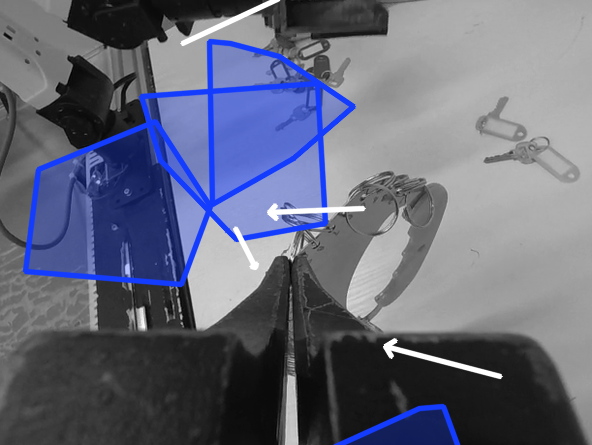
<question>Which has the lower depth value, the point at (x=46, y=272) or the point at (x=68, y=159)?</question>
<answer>The point at (x=46, y=272).</answer>
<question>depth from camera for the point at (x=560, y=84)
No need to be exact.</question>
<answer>41 centimeters.</answer>
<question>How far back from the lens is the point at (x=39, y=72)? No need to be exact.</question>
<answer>41 centimeters.</answer>
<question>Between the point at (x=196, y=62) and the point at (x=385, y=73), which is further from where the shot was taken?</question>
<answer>The point at (x=196, y=62).</answer>
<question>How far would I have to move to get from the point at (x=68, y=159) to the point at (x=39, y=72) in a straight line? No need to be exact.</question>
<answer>24 centimeters.</answer>
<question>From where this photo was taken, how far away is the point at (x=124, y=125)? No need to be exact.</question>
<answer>54 centimeters.</answer>
